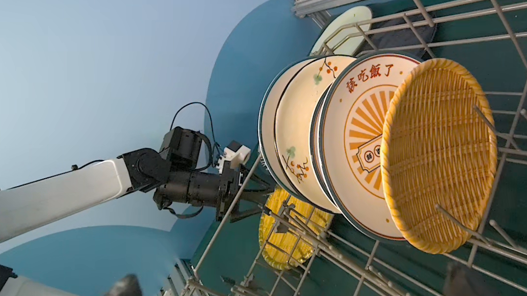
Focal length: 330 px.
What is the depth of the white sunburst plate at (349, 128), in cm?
33.4
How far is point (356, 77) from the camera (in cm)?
37.1
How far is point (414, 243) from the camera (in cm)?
29.3
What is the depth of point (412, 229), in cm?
29.7
